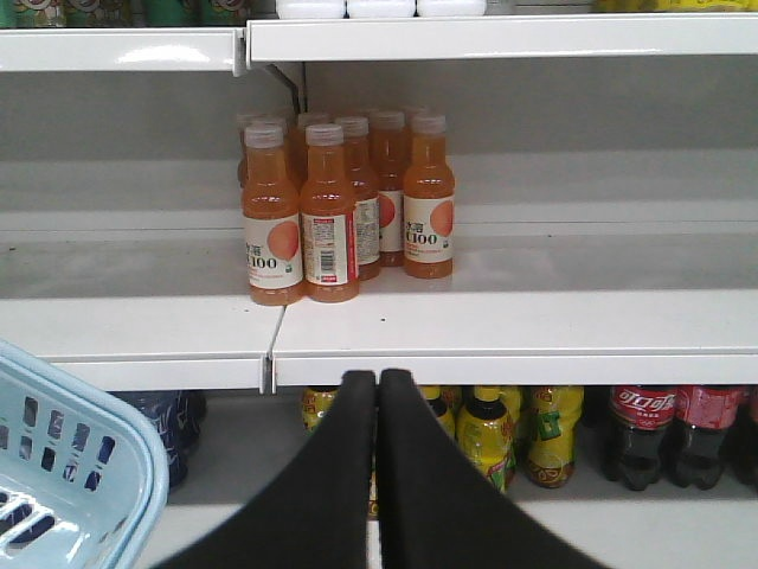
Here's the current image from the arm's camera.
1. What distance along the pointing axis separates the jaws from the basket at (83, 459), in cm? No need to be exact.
About 20 cm, forward only.
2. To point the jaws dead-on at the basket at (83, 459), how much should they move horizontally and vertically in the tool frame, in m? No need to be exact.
Aligning the claw with the basket at (83, 459) in the gripper's own frame takes 0.18 m to the left and 0.17 m down.
